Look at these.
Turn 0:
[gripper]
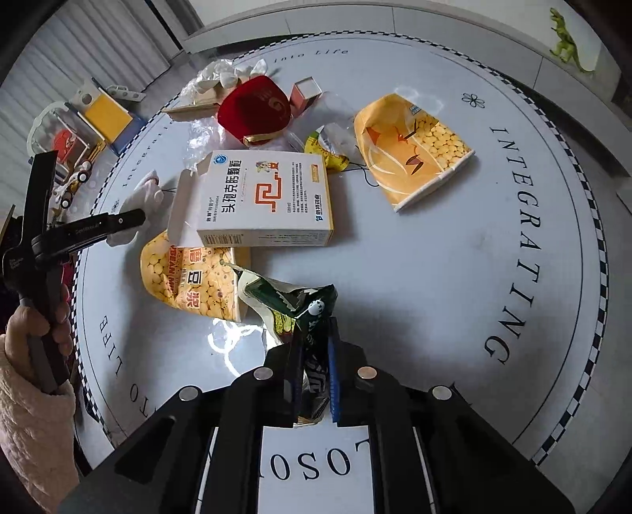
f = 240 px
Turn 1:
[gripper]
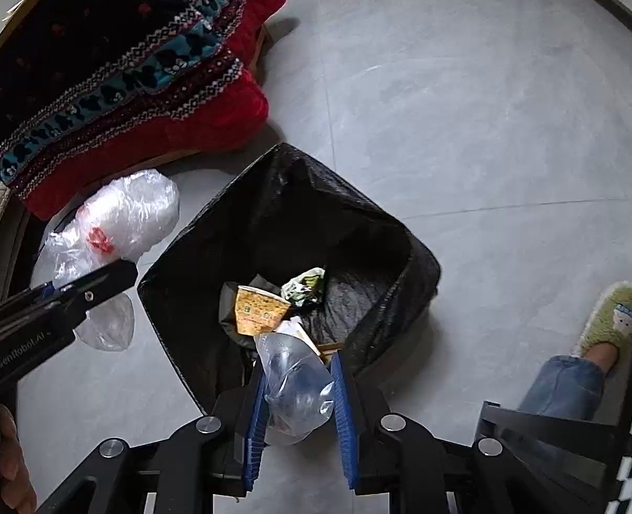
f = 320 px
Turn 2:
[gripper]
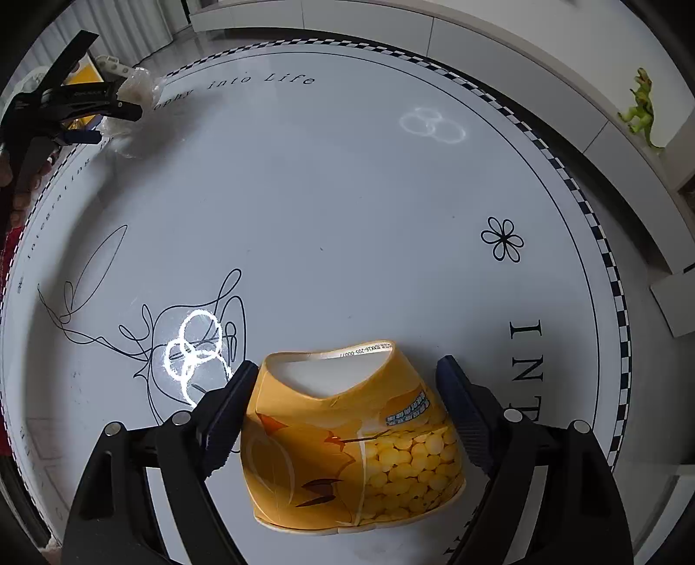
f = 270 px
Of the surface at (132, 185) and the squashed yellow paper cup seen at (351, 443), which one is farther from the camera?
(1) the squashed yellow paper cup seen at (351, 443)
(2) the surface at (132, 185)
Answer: (2) the surface at (132, 185)
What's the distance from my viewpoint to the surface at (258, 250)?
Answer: 5 inches
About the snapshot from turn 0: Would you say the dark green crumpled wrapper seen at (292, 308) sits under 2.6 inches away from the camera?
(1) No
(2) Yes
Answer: (1) No
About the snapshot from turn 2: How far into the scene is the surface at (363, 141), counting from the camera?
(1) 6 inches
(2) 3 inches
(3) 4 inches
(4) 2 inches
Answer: (1) 6 inches
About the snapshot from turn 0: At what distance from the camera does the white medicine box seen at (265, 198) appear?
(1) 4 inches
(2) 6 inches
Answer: (2) 6 inches
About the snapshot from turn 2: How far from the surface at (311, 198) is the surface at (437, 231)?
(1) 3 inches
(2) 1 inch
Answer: (1) 3 inches
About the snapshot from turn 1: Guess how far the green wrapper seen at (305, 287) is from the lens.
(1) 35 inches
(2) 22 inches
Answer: (2) 22 inches
